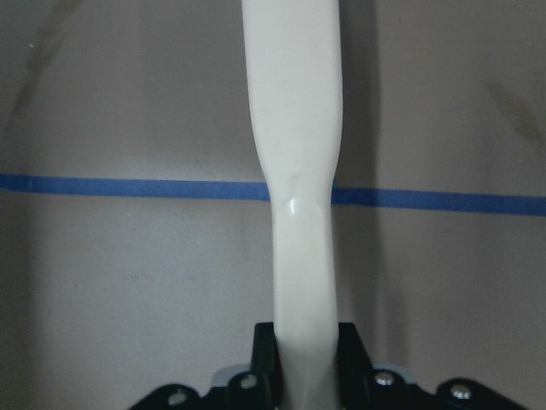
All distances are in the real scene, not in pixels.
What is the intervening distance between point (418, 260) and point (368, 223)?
3.6 cm

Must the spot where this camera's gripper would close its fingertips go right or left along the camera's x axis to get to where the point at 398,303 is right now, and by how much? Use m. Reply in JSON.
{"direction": "right", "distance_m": 0.062}

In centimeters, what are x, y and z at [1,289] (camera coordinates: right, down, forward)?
(-17.7, 5.5, 25.5)

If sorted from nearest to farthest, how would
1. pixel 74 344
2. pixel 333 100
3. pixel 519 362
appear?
pixel 333 100 → pixel 519 362 → pixel 74 344

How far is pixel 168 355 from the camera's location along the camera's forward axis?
0.246 m

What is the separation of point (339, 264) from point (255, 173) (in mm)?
75

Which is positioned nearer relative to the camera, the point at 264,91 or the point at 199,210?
the point at 264,91

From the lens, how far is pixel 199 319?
245 millimetres

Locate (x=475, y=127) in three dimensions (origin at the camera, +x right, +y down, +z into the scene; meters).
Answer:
(0.118, -0.046, 0.234)

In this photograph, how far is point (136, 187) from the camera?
0.813ft

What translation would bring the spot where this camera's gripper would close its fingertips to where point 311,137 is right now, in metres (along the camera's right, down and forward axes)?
(0.003, -0.085, 0.002)

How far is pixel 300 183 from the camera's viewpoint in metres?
0.160

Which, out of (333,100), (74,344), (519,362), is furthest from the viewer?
(74,344)

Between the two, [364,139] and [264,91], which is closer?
[264,91]

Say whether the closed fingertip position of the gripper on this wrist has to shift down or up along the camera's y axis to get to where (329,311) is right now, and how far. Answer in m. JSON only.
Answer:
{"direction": "up", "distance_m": 0.019}

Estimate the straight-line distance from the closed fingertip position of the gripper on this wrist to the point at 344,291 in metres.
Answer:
0.083

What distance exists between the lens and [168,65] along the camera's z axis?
9.80 inches

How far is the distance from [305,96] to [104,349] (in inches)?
7.88

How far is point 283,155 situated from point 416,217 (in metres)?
0.111

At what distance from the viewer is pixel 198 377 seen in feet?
0.801

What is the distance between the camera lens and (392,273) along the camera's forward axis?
235 mm

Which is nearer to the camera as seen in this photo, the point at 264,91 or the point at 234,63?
the point at 264,91

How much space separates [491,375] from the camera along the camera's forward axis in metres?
0.231

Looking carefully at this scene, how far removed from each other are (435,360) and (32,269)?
25.5 cm

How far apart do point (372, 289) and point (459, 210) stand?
0.069m

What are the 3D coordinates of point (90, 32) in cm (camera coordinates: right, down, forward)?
(-11.8, -11.0, 25.3)

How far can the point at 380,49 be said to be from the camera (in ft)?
0.784
